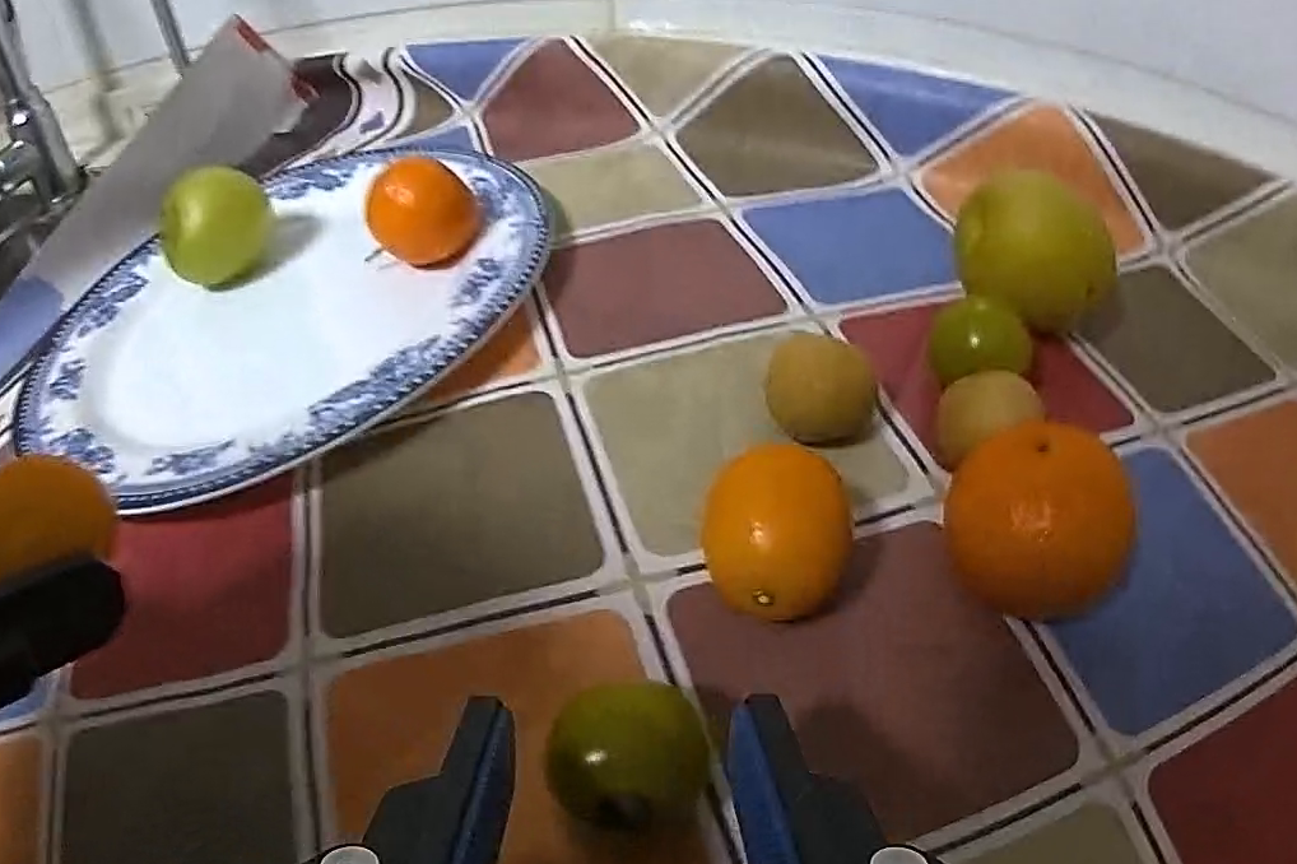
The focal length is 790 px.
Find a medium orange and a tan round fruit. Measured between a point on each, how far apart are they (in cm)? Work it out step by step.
Medium orange: pixel (1039, 511), depth ≈ 13.6 cm
Tan round fruit: pixel (818, 385), depth ≈ 18.2 cm
Offset in the image plane ≈ 4.5 cm
Depth offset = 18.2 − 13.6 = 4.6 cm
Straight-line distance = √(offset in the image plane² + depth offset²) = √(4.5² + 4.6²) = 6.4 cm
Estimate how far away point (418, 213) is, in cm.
24.6
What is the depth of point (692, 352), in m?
0.22
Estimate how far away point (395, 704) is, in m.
0.16
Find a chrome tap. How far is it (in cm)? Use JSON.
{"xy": [33, 156], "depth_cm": 45.8}
